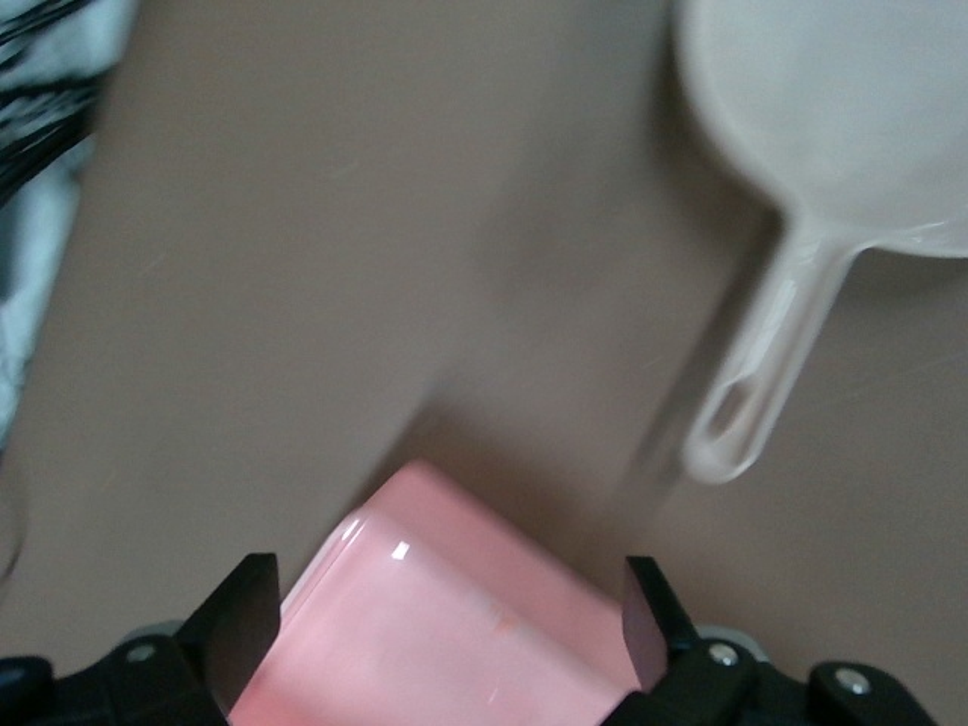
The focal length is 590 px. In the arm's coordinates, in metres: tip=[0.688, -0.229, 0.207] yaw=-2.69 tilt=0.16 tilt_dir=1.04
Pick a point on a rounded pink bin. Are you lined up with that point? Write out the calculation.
Rounded pink bin: at (454, 620)
Where the gripper would land: (518, 407)
Gap right in the image ≈ -0.046 m
Gap up in the image ≈ -0.153 m
Image right, in the arm's axes = (cos(yaw), sin(yaw)) = (cos(-2.69), sin(-2.69)) = (-0.900, -0.436)
Image up, in the arm's axes = (-sin(yaw), cos(yaw)) = (0.436, -0.900)
Move = gap right · image right + gap up · image up = -0.046 · (-0.900, -0.436) + (-0.153) · (0.436, -0.900) = (-0.025, 0.158) m
Goal = tip + move = (0.688, -0.229) + (-0.025, 0.158) = (0.663, -0.071) m
Length of the move = √((-0.025)² + 0.158²) = 0.160 m
Lined up (within 0.02 m)? 0.160 ≥ 0.02, so no
